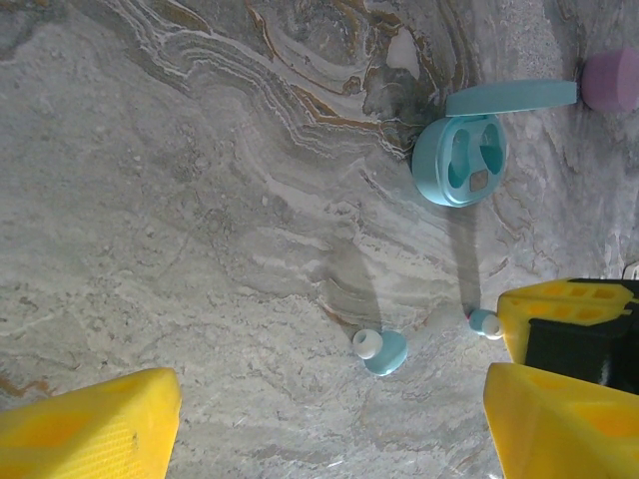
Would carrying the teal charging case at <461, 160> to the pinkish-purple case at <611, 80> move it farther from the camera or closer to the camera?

farther

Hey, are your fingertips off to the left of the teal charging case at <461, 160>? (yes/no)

yes

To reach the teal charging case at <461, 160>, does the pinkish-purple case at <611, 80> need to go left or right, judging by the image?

left

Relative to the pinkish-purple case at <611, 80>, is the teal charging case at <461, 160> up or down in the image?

down

